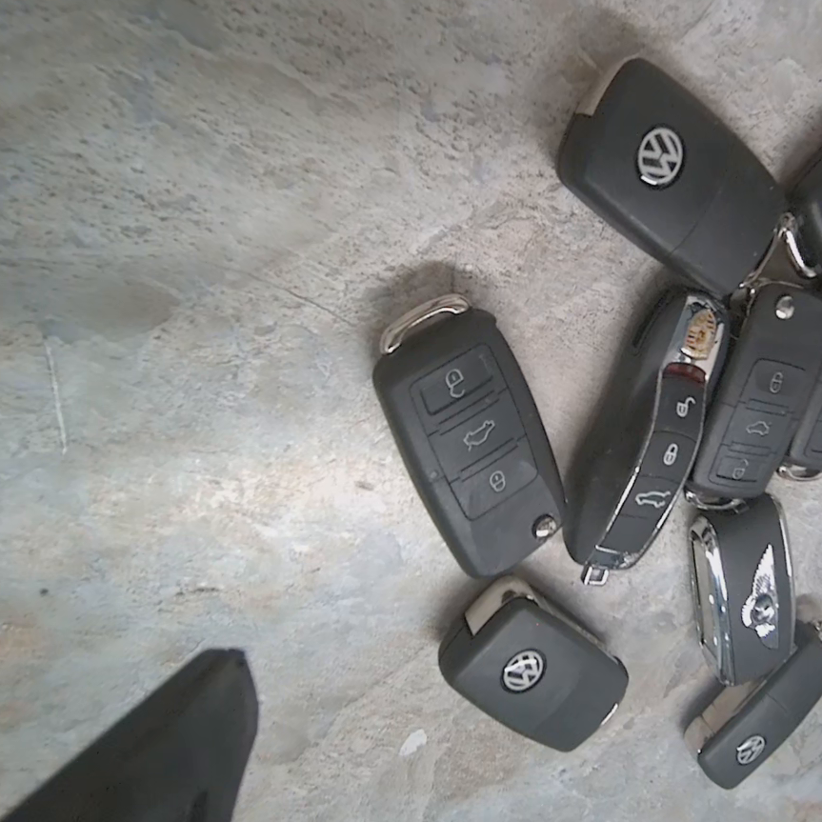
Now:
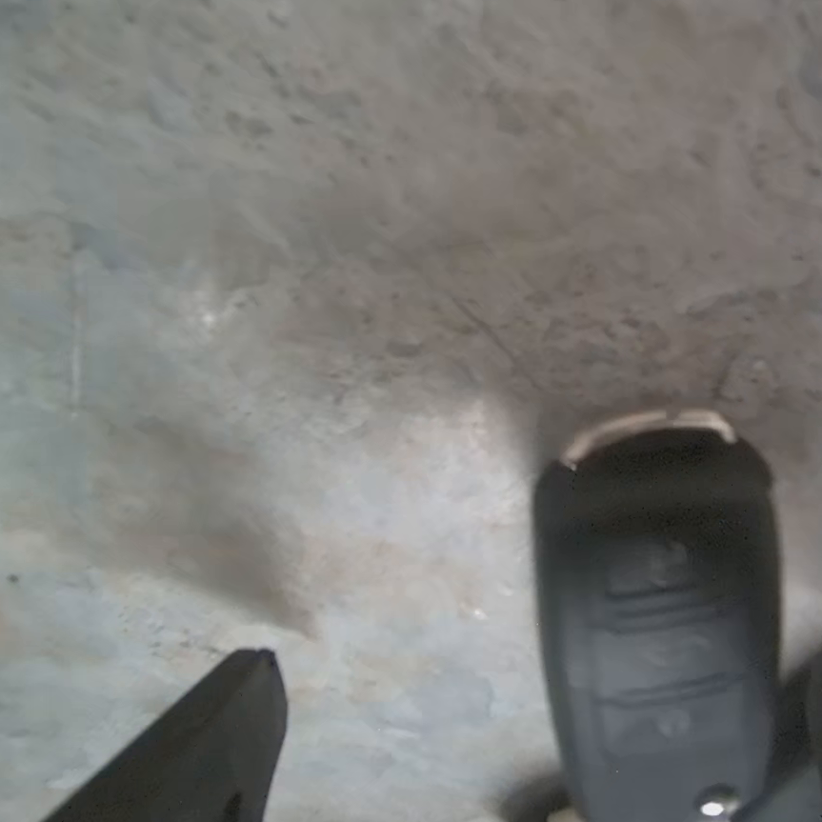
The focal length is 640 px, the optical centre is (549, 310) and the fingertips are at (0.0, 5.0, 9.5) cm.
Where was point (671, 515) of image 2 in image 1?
[447, 355]
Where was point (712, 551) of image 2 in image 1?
[476, 367]
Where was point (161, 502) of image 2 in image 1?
[138, 489]
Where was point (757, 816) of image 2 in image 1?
[578, 536]
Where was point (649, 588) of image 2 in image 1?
[450, 400]
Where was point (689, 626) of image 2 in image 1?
[480, 414]
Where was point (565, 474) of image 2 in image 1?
[383, 362]
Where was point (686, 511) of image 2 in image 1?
[454, 350]
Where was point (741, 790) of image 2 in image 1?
[556, 517]
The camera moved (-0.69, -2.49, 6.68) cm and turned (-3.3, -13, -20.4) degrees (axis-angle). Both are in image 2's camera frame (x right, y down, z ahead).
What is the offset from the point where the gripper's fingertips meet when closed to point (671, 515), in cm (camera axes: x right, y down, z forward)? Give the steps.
Same point in image 1: (447, 355)
Lens distortion: small
Without the rotation = (447, 355) rotated by (3.3, 13, 20.4) degrees = (588, 306)
Parallax in y = 306 - 515 = -209 px
Pixels from centre = 306 - 310 = -4 px
Depth = (focal length · move down - pixels from centre · move ahead) / parallax = (640 · (-2.49) - (-4) · 6.68) / (-209) = (-1593.6 - (-26.72)) / (-209) = -1566.88 / (-209) = 7.5 cm
Right of the camera ≈ 1.4 cm
Down from the camera ≈ 2.2 cm
Offset = (right, down, depth) - fingertips = (1.4, 2.2, 7.5) - (0.0, 5.0, 9.5) = (1.4, -2.8, -2.0) cm
Is that point where the fingertips would close? no
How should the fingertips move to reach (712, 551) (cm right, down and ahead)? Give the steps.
Same point in image 1: (476, 367)
Lens distortion: small
Without the rotation = (476, 367) rotated by (3.3, 13, 20.4) degrees = (610, 327)
Parallax in y = 327 - 551 = -224 px
Pixels from centre = 327 - 310 = 17 px
Depth = (focal length · move down - pixels from centre · move ahead) / parallax = (640 · (-2.49) - 17 · 6.68) / (-224) = (-1593.6 - 113.56) / (-224) = -1707.16 / (-224) = 7.6 cm
Right of the camera ≈ 1.9 cm
Down from the camera ≈ 2.7 cm
Offset = (right, down, depth) - fingertips = (1.9, 2.7, 7.6) - (0.0, 5.0, 9.5) = (1.9, -2.3, -1.9) cm
Is that point where the fingertips would close? no
